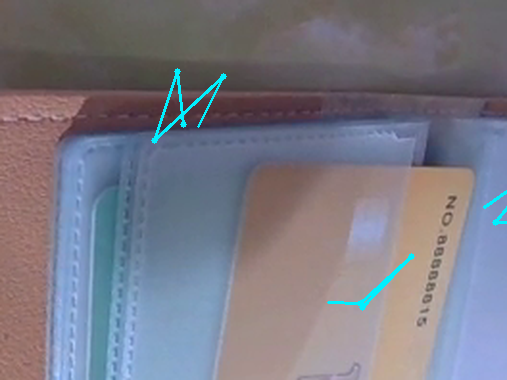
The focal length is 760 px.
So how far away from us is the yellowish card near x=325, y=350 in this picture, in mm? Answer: 123 millimeters.
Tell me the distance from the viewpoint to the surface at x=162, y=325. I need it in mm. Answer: 100 millimeters, roughly.
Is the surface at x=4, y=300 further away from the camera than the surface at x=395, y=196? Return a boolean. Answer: False
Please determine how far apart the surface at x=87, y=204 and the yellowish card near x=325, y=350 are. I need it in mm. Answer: Estimated: 52 millimeters.
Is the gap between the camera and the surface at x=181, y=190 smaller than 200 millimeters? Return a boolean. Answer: True
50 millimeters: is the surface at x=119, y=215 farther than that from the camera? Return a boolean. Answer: True
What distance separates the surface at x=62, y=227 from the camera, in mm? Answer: Roughly 89 millimeters.
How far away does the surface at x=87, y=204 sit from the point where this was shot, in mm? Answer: Close to 90 millimeters.
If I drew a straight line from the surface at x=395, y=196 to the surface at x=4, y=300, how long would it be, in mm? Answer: I'd say 65 millimeters.
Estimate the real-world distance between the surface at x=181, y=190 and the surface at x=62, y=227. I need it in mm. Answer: The distance is about 16 millimeters.
